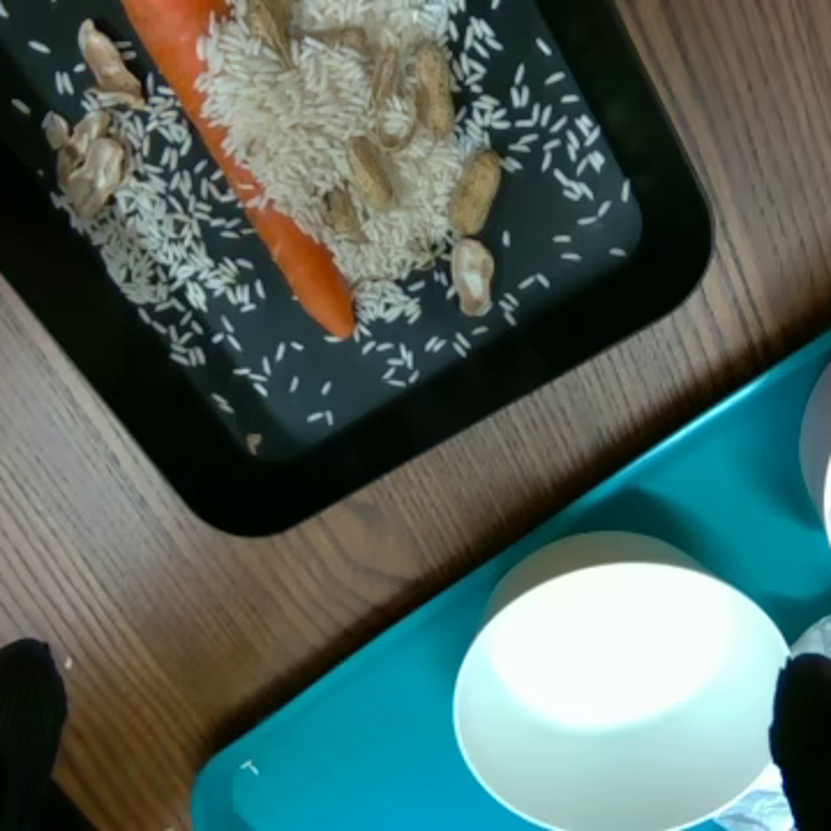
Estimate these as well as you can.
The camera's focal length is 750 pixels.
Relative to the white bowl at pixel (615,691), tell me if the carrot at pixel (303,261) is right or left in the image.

left

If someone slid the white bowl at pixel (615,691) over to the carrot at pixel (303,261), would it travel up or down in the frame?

up

